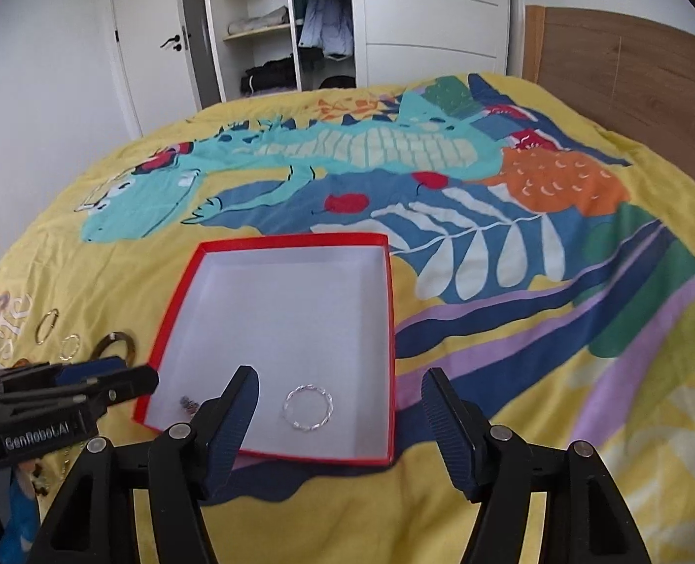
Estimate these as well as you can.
Prompt: Using depth, how far is point (471,227) from point (309,471)?
Response: 12.7 inches

Prompt: Quick one: depth of point (356,137)?
Response: 23.1 inches

Prompt: I'd like the distance from the camera to point (165,225).
Response: 16.6 inches

Prompt: Check which of point (309,471) and point (471,227) is farther from the camera.
Response: point (471,227)

